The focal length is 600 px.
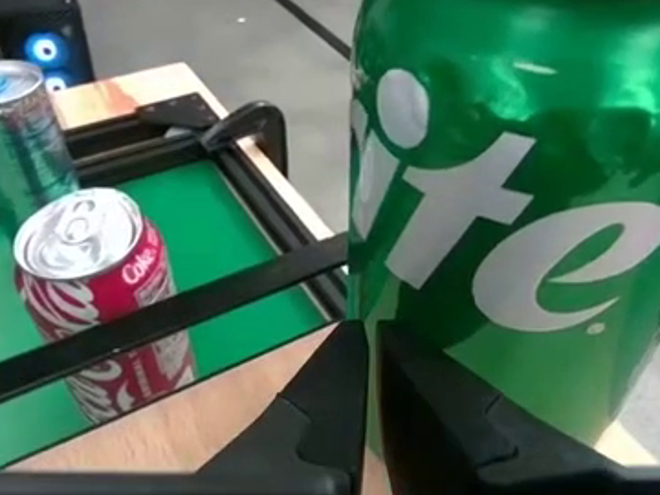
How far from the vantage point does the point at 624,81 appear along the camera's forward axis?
0.070 metres

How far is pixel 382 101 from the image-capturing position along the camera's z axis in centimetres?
8.5

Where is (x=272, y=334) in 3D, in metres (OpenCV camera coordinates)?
(-0.036, 0.053, 0.366)

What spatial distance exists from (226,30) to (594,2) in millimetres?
2871

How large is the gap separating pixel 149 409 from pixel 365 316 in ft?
0.265

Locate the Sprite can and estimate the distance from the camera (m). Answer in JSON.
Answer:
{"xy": [547, 290], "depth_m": 0.089}

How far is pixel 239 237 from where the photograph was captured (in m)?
0.433

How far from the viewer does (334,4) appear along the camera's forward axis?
297.6 cm

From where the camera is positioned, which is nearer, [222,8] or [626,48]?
[626,48]

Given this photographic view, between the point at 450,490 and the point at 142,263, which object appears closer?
the point at 450,490

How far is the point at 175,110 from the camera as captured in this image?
20.88 inches

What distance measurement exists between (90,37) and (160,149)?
98.44 inches

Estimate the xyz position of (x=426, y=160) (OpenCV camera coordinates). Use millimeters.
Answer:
(13, -12, 84)

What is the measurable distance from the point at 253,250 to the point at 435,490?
0.359 metres

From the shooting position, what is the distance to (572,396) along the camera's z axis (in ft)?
0.355

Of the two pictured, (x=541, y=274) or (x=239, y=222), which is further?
(x=239, y=222)

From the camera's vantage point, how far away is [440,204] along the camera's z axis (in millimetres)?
87

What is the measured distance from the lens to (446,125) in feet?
0.260
